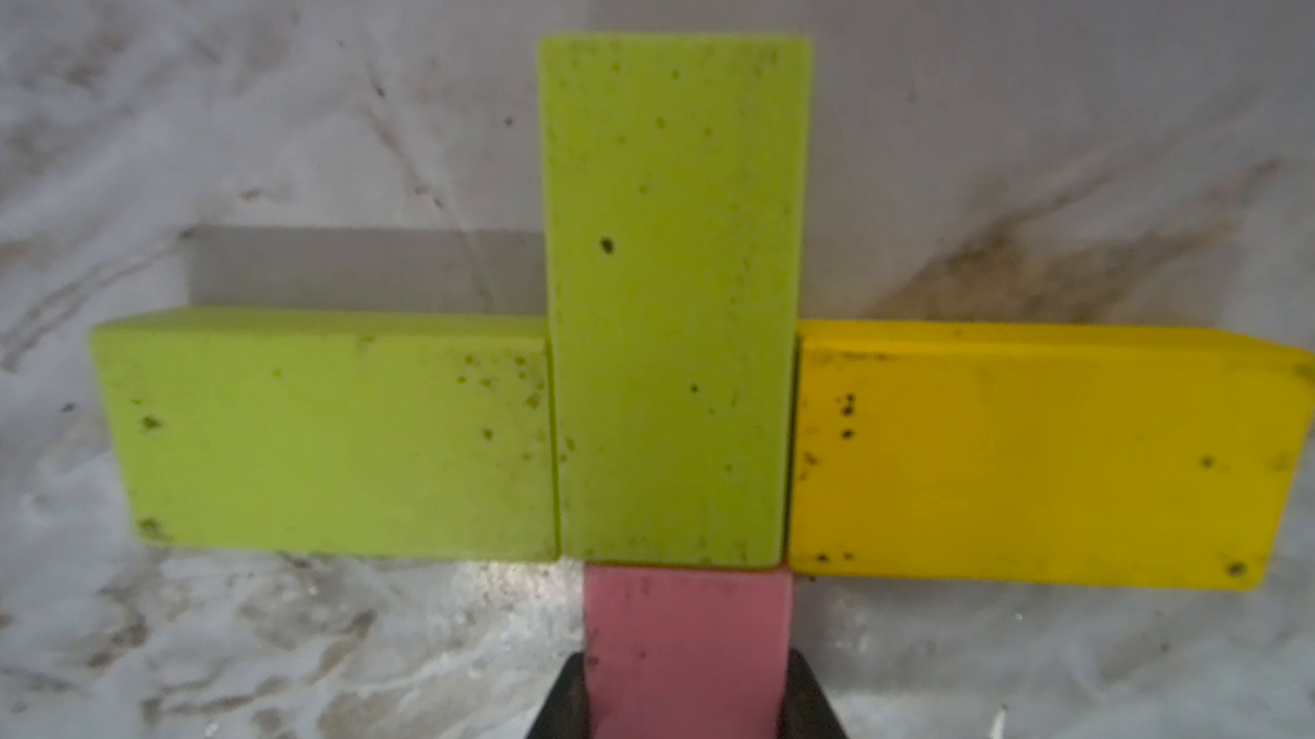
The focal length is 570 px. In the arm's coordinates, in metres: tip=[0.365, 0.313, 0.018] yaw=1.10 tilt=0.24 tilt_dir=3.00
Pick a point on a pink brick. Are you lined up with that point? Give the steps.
Pink brick: pixel (683, 734)
Spot straight below the gripper: (690, 682)
Gap right in the image ≈ 0.000 m
Gap up in the image ≈ 0.003 m
Image right, in the arm's axes = (cos(yaw), sin(yaw)) = (cos(1.10), sin(1.10)) = (0.454, 0.891)
Image up, in the arm's axes = (-sin(yaw), cos(yaw)) = (-0.891, 0.454)
Move = gap right · image right + gap up · image up = 0.000 · (0.454, 0.891) + 0.003 · (-0.891, 0.454) = (-0.003, 0.001) m
Target = tip + move = (0.365, 0.313) + (-0.003, 0.001) = (0.362, 0.314) m
Length of the move = √((-0.003)² + 0.001²) = 0.003 m
Lined up (within 0.02 m)? 0.003 < 0.02, so yes
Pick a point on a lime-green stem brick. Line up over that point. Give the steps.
Lime-green stem brick: pixel (672, 297)
Spot straight below the gripper: (690, 682)
Gap right in the image ≈ -0.002 m
Gap up in the image ≈ 0.063 m
Image right, in the arm's axes = (cos(yaw), sin(yaw)) = (cos(1.10), sin(1.10)) = (0.454, 0.891)
Image up, in the arm's axes = (-sin(yaw), cos(yaw)) = (-0.891, 0.454)
Move = gap right · image right + gap up · image up = -0.002 · (0.454, 0.891) + 0.063 · (-0.891, 0.454) = (-0.057, 0.027) m
Target = tip + move = (0.365, 0.313) + (-0.057, 0.027) = (0.308, 0.340) m
Length of the move = √((-0.057)² + 0.027²) = 0.063 m
Lined up before moving (within 0.02 m)? 0.063 ≥ 0.02, so no
